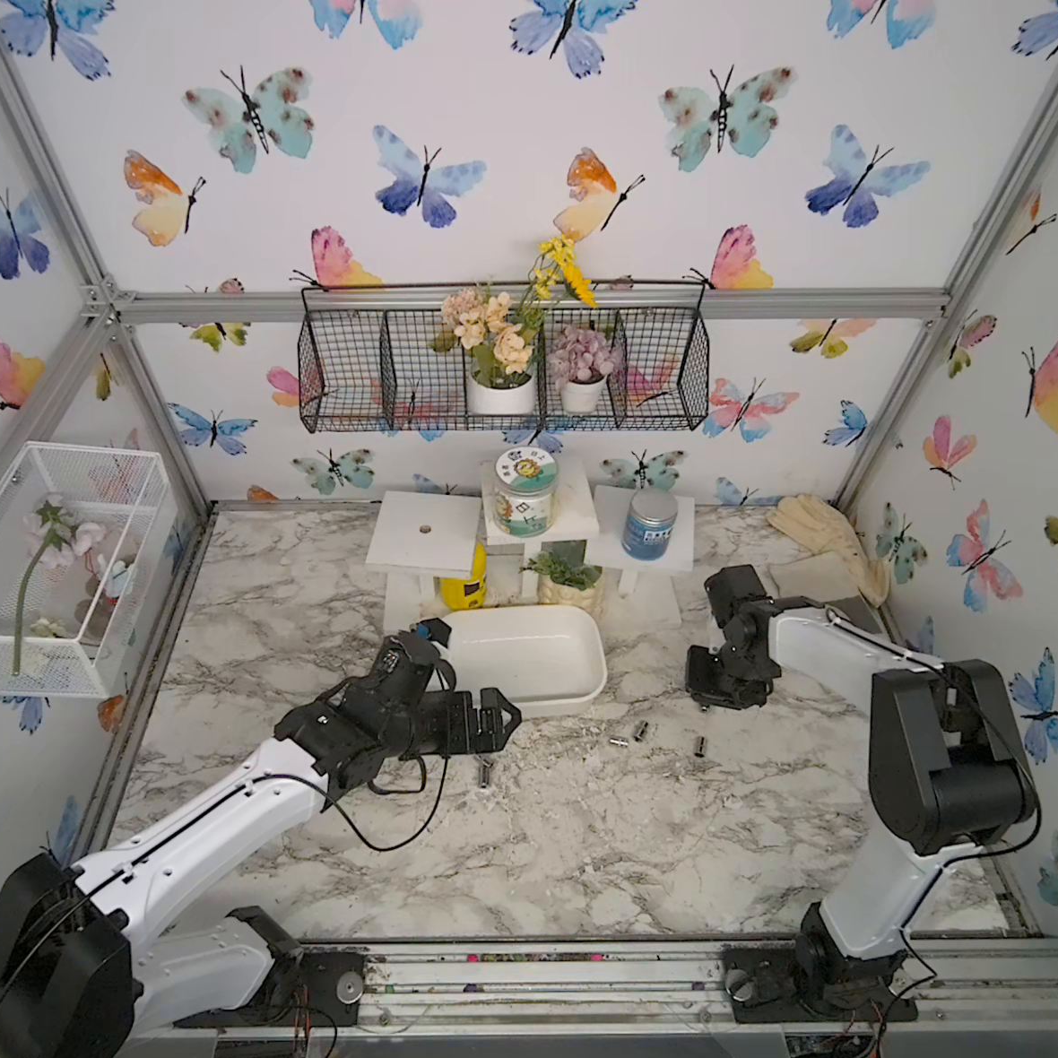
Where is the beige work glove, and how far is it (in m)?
(814, 520), 1.205 m
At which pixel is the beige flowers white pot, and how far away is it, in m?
(500, 377), 0.943 m
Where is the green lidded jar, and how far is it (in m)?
(524, 477), 0.830 m
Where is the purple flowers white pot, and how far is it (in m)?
(580, 360), 0.912 m
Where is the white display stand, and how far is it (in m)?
(431, 550), 0.964 m
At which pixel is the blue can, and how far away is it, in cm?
(652, 514), 89.9 cm
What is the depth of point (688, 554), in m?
0.960
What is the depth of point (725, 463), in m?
1.185
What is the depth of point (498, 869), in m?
0.842
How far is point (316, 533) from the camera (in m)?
1.203
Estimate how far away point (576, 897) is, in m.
0.823
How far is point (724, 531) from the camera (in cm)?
120.6
